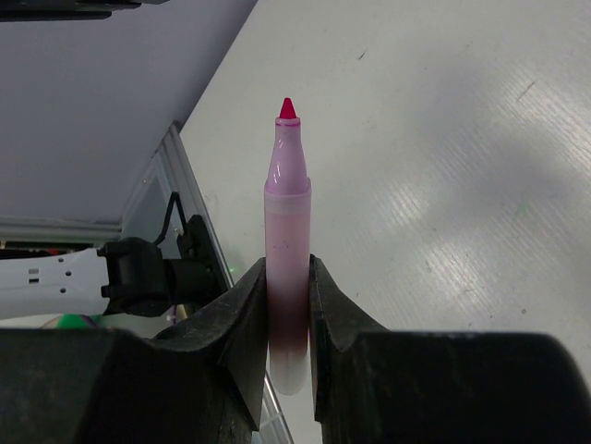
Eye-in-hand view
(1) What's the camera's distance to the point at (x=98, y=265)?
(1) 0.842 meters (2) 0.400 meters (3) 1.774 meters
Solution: (2) 0.400 meters
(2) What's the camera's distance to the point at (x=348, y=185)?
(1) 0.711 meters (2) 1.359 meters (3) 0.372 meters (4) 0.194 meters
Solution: (3) 0.372 meters
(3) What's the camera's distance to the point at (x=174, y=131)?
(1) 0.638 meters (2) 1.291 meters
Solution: (1) 0.638 meters
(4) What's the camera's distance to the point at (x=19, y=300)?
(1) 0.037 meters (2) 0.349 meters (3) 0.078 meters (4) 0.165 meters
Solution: (2) 0.349 meters
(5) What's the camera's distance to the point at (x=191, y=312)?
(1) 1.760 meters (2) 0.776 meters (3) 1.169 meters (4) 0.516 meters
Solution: (4) 0.516 meters
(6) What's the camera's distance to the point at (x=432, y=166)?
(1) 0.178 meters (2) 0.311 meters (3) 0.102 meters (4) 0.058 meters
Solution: (2) 0.311 meters
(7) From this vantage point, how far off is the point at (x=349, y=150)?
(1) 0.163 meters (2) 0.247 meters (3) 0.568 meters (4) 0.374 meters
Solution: (4) 0.374 meters
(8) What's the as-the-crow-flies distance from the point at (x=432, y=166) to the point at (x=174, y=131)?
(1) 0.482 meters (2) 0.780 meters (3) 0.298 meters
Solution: (1) 0.482 meters
